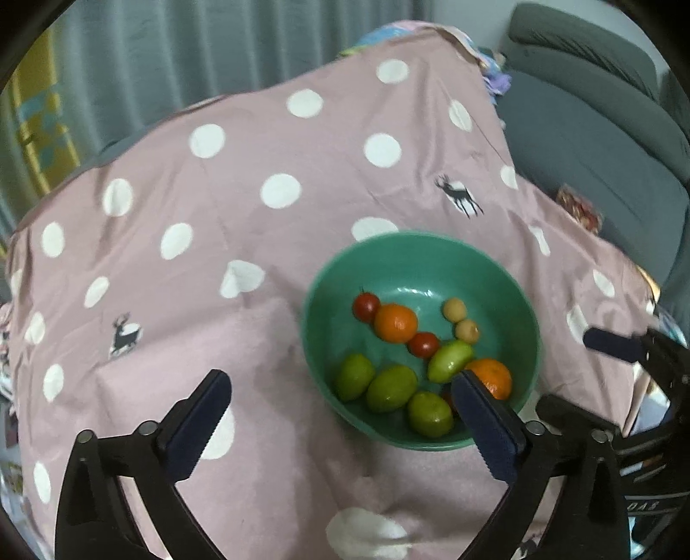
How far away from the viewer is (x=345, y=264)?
253 mm

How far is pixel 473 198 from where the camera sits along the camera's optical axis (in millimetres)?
438

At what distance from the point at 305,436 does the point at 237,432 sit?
71mm

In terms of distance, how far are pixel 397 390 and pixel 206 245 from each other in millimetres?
350

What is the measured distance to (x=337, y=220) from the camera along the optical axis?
1.323 ft

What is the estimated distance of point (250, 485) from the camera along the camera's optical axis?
186 millimetres

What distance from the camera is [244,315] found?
0.27 m

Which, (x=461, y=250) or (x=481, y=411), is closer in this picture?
(x=481, y=411)

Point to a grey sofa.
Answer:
(604, 129)

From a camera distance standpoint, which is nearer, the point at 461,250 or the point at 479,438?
the point at 479,438

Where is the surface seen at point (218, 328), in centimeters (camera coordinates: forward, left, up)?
(26.3, 13.3, -3.7)

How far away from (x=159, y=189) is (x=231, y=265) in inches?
9.72

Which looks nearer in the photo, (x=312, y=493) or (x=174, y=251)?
(x=312, y=493)

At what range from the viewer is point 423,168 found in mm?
439

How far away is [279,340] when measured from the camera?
25.3cm

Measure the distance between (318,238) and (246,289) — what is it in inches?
5.39

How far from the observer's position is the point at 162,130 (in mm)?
346

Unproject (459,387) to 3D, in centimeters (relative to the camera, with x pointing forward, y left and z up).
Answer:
(9.7, -4.8, -3.8)
